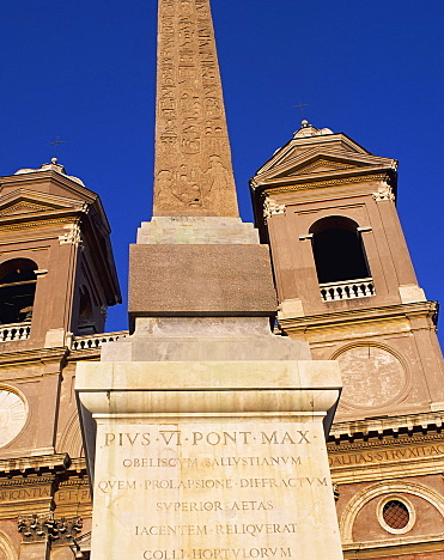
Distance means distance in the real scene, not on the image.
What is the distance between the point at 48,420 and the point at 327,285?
948 cm

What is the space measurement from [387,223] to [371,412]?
728 centimetres

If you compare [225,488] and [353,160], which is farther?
[353,160]

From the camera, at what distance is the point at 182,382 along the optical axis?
225 inches

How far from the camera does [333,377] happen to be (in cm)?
581

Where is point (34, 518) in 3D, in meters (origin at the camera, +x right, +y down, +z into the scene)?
(-4.98, 6.32, 21.36)

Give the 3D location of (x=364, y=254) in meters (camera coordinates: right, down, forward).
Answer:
(4.71, -0.83, 27.64)

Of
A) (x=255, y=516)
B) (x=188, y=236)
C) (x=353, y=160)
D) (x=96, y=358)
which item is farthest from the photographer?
(x=353, y=160)

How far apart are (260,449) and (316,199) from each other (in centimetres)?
2352

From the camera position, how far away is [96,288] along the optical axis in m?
31.8

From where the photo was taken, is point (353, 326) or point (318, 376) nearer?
point (318, 376)

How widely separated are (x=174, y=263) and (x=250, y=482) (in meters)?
2.50

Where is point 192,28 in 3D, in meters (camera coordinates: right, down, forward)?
(-0.39, -3.22, 10.88)

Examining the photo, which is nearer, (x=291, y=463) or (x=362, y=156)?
(x=291, y=463)

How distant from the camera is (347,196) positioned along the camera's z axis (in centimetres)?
2839

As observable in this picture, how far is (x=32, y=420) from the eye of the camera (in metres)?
23.8

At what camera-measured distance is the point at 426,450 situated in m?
21.6

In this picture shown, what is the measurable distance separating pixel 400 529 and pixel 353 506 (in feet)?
4.19

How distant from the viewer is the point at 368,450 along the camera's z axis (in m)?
21.7

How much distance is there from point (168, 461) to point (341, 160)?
2481 cm

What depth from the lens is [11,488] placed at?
2206 cm

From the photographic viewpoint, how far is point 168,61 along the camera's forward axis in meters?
10.5

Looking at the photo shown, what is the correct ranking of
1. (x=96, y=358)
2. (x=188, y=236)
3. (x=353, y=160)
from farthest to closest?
(x=353, y=160), (x=96, y=358), (x=188, y=236)
